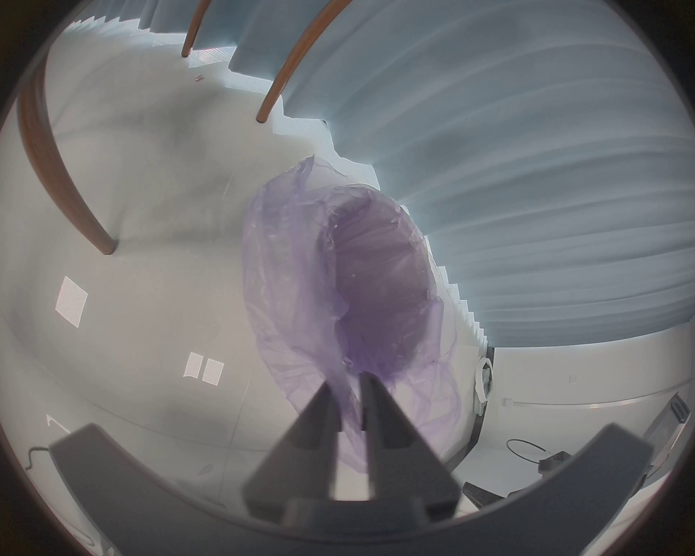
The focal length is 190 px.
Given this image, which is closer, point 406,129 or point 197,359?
point 197,359

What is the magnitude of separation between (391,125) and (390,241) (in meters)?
0.347

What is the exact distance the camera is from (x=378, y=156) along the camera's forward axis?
1.666ft

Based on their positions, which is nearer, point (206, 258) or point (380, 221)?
point (380, 221)

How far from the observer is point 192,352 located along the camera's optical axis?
0.243m

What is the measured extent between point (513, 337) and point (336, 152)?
1.661 meters

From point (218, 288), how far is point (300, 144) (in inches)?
16.43

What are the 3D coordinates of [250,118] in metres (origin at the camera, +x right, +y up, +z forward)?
(-0.237, 0.390, 0.343)

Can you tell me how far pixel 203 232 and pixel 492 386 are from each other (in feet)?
6.843

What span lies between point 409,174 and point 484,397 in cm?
165.9

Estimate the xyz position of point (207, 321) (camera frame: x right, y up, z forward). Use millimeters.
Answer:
(-236, -73, 269)

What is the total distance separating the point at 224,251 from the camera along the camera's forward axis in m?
0.304

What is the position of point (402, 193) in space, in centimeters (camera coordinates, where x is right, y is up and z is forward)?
(16.9, 25.9, 53.7)

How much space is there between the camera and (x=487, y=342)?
1.405 meters

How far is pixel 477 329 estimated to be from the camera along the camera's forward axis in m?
1.259

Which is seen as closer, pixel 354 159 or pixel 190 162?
pixel 190 162

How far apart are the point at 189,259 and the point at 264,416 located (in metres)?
0.320

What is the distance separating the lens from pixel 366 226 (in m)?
0.221

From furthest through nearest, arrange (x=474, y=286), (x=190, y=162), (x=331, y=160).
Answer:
(x=474, y=286) → (x=331, y=160) → (x=190, y=162)

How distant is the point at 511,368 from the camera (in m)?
1.209

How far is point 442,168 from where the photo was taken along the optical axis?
1.374ft

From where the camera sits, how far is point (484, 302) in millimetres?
942

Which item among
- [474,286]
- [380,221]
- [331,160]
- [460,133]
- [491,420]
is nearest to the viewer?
[380,221]
